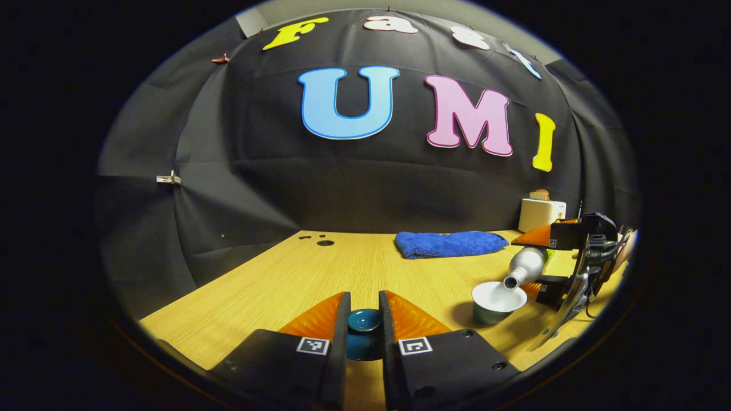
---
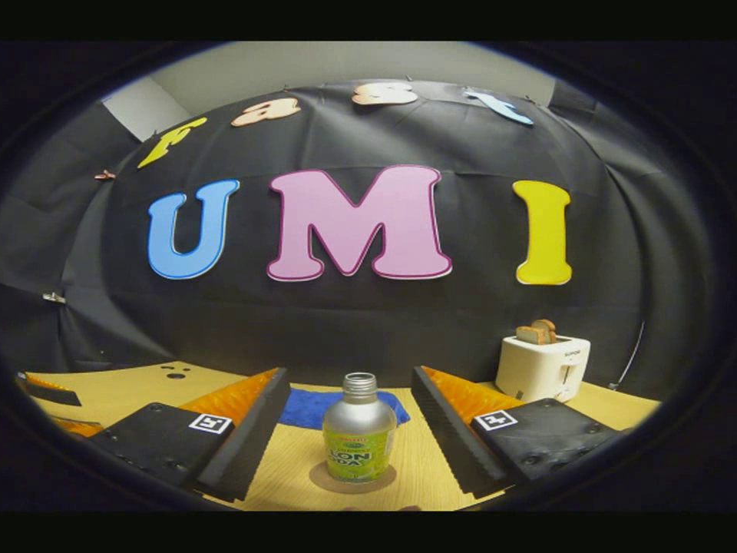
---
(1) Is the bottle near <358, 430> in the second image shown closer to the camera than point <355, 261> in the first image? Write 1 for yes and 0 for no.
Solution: 1
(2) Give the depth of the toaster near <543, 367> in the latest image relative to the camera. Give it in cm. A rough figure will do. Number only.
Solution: 31
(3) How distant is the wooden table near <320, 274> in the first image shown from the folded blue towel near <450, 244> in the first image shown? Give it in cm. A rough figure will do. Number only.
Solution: 35
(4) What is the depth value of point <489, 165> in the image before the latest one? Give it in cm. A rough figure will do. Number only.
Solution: 54
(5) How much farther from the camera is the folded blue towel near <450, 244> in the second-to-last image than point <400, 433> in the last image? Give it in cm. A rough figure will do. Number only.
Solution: 14
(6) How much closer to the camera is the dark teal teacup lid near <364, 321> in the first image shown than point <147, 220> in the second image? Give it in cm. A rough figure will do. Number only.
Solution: 32
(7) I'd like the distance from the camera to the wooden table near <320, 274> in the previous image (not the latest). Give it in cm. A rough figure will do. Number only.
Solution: 34
